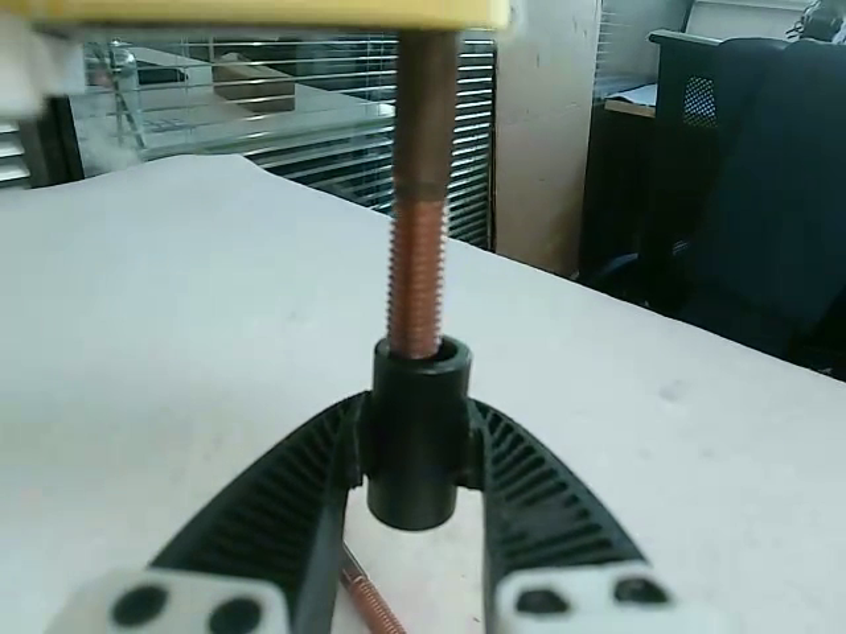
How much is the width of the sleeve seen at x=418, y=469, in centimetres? 2.3 cm
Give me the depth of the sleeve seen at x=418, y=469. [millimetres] 123 mm
